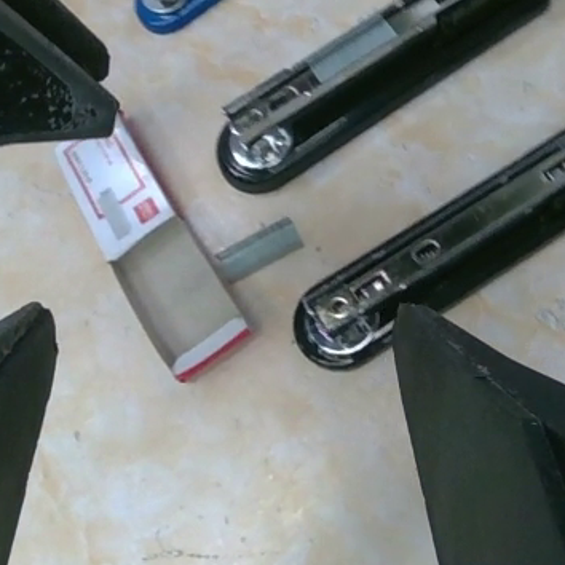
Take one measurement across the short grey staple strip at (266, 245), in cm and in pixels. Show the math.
True size: about 3.9 cm
Endpoints: (219, 271), (297, 230)
Apparent size = sqrt((297 - 219)^2 + (271 - 230)^2) = 88 px
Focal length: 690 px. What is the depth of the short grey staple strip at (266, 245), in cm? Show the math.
Depth = focal length * true size / apparent size = 690 * 3.9 / 88 = 30.6 cm
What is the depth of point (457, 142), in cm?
28.6
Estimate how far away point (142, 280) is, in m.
0.313
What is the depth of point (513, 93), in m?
0.285
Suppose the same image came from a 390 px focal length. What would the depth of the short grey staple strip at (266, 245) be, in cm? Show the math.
Depth = focal length * true size / apparent size = 390 * 3.9 / 88 = 17.3 cm
